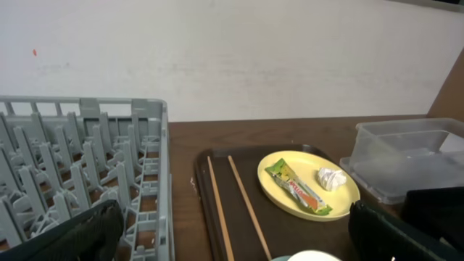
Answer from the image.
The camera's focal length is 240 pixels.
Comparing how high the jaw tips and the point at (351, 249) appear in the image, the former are higher.
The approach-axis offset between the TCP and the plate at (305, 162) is 35.6 cm.
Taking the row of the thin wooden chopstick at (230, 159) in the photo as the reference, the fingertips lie below it.
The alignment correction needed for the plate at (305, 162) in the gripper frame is 15.5 cm to the right and 21.3 cm down.
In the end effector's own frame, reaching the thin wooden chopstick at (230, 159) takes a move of 0.6 cm to the left, 19.7 cm down and 34.2 cm forward.
